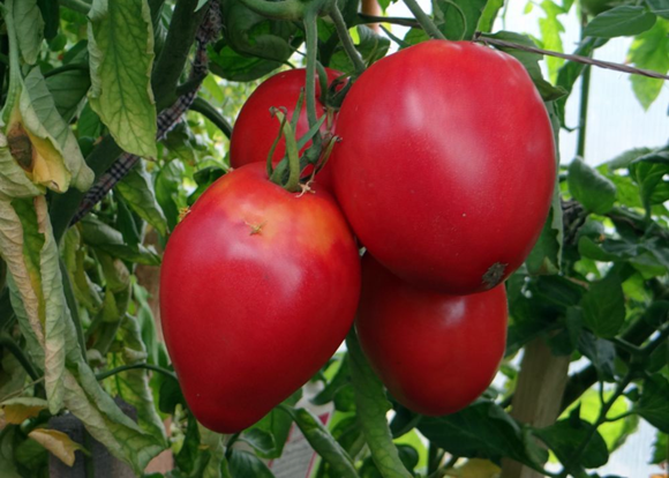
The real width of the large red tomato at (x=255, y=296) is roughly 8 cm.
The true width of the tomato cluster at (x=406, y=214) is 15 cm.
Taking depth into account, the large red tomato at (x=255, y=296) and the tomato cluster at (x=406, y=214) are 7 cm apart.
